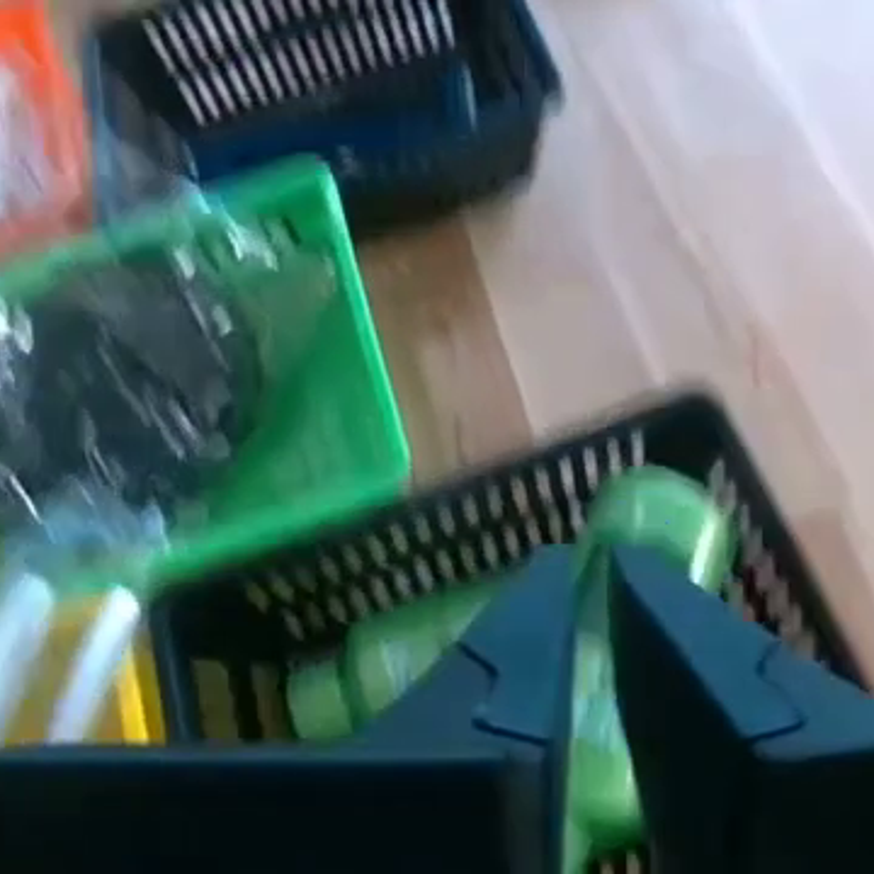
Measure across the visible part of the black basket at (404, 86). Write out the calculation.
Physical size ~ 15.6 cm
Edges: (93, 117), (542, 117)
Apparent size = 542 - 93 = 449 px
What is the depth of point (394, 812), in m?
0.03
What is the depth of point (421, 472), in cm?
26.2
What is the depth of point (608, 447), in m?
0.20
